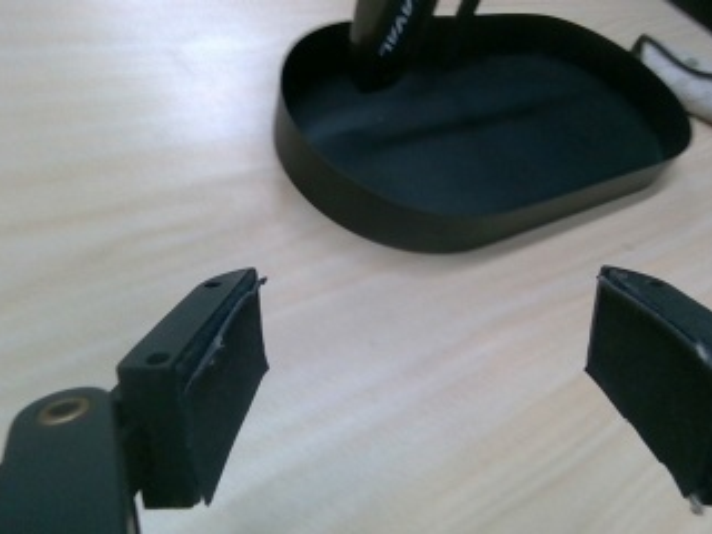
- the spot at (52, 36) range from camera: 26.0 centimeters
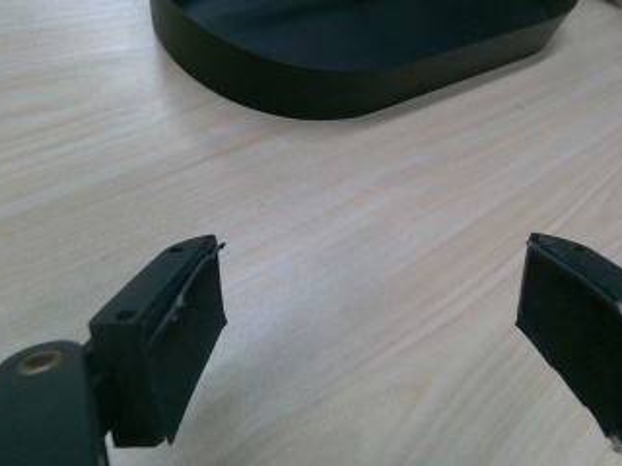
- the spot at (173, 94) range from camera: 19.4 centimeters
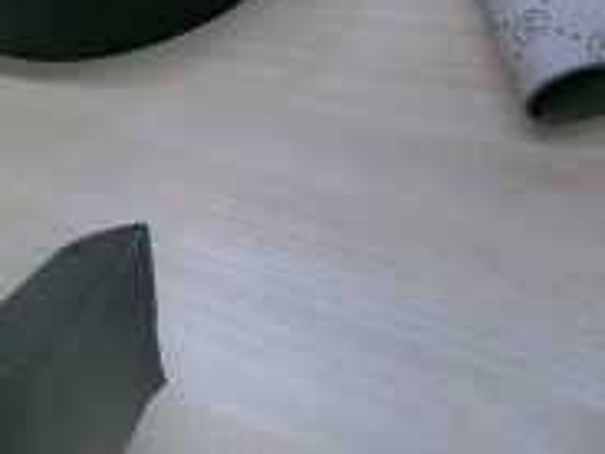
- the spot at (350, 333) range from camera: 15.4 centimeters
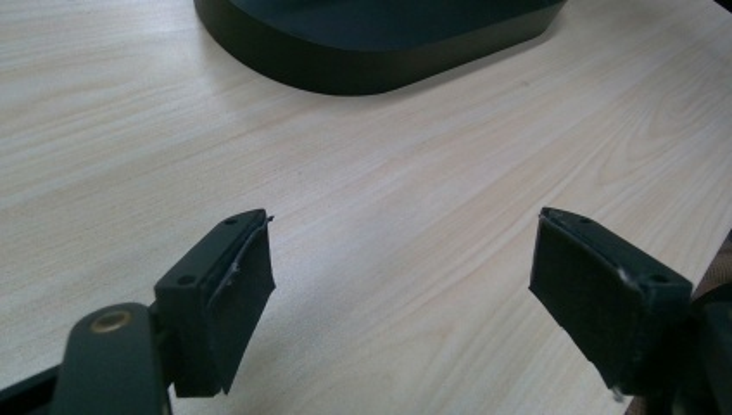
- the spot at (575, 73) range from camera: 27.7 centimeters
